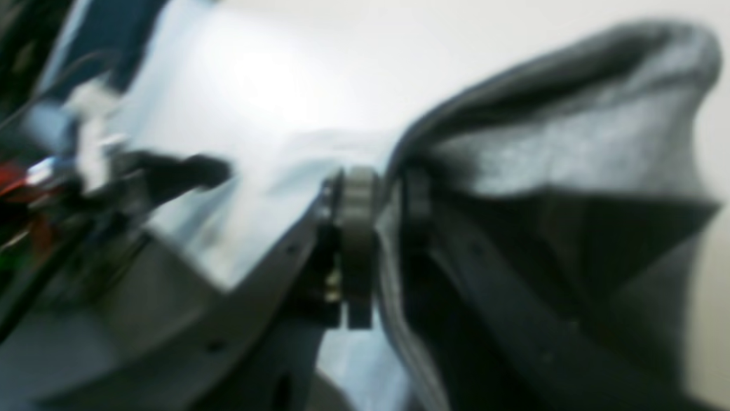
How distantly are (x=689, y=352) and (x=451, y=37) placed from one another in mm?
246

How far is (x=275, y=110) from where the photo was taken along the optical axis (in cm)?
40.2

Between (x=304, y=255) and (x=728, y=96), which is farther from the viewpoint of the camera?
(x=728, y=96)

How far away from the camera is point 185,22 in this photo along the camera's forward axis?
59.8cm

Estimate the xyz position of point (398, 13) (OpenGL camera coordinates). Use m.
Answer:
(0.030, 0.165, -0.335)

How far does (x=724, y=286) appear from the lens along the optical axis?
16.3 cm

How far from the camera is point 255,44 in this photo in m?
0.459

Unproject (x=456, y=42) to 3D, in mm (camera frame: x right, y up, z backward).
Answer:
(69, 122, -289)

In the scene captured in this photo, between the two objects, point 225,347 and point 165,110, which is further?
point 165,110

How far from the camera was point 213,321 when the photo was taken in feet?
0.215

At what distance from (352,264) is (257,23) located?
0.461m

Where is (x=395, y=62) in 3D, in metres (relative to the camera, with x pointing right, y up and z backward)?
(0.026, 0.118, -0.321)

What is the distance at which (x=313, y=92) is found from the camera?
374mm

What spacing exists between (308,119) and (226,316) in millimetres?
317

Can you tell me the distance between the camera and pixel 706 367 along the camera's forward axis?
0.158m

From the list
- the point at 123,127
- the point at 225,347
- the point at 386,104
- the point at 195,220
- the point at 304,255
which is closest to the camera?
the point at 225,347

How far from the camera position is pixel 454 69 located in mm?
284

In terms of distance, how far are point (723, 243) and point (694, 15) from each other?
0.408 ft

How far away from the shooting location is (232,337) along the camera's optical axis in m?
0.061

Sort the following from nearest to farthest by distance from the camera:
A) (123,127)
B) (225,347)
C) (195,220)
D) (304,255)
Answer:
(225,347) → (304,255) → (195,220) → (123,127)

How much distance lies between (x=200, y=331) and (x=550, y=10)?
282mm

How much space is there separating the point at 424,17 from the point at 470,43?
5.6cm
